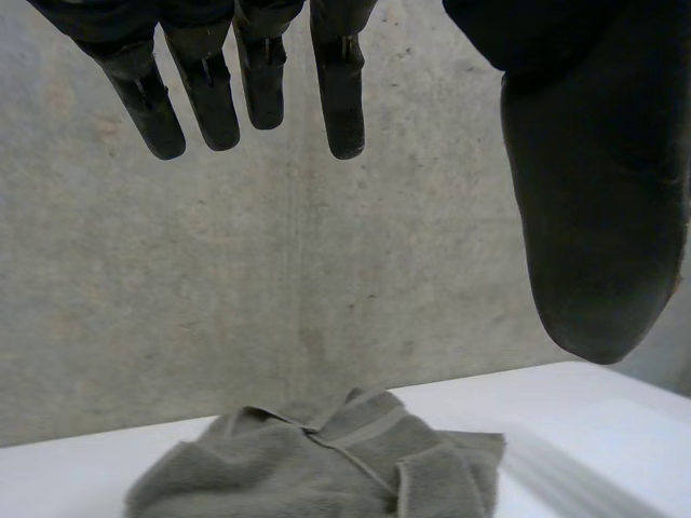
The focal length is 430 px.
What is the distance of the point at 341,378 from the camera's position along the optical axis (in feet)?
2.345

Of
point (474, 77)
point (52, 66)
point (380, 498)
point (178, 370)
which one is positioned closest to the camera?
point (380, 498)

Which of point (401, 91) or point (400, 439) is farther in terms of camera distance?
point (401, 91)

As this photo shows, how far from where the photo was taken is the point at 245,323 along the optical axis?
2.103ft

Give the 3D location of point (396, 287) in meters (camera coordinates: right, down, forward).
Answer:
(0.087, 0.043, 0.736)

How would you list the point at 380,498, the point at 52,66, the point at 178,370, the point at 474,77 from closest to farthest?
the point at 380,498 < the point at 52,66 < the point at 178,370 < the point at 474,77

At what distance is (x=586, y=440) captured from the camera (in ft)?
1.932

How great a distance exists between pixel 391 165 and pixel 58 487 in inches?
24.18

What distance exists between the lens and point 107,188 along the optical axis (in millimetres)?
549

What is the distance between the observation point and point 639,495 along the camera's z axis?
476 mm

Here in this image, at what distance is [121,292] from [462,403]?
0.547 meters

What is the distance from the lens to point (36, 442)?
549mm

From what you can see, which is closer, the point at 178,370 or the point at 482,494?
the point at 482,494

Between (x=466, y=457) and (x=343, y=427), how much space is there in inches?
6.37

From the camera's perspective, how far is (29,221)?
20.52 inches

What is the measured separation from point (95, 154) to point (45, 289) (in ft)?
0.604

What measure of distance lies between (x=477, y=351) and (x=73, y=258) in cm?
69.2

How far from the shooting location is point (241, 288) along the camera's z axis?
63.2 cm

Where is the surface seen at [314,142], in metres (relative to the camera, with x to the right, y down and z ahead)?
(-0.049, -0.183, 0.649)

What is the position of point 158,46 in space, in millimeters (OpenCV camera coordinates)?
(-247, -283, 550)

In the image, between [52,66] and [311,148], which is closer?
[52,66]

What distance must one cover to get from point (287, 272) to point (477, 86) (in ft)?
1.548

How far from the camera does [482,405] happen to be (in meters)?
0.691
